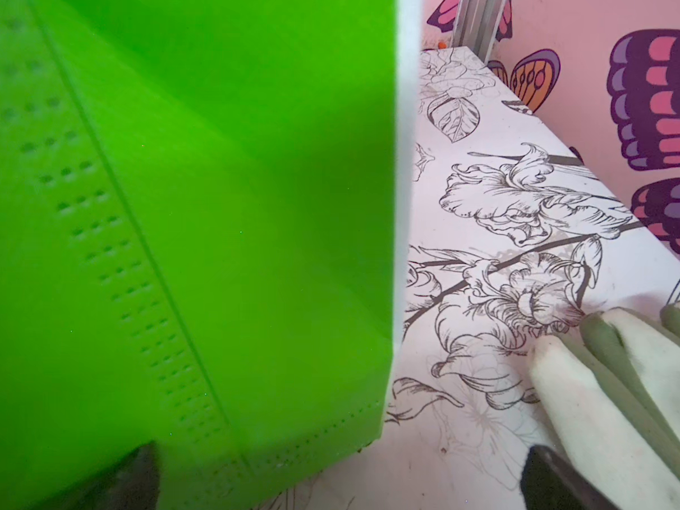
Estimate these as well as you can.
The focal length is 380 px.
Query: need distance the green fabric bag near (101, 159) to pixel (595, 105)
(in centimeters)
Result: 37.4
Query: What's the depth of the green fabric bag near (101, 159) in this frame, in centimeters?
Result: 5.3
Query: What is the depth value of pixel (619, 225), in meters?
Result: 0.250
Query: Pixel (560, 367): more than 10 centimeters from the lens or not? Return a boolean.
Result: true
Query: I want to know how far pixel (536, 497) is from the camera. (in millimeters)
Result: 92
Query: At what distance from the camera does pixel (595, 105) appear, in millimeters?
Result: 316
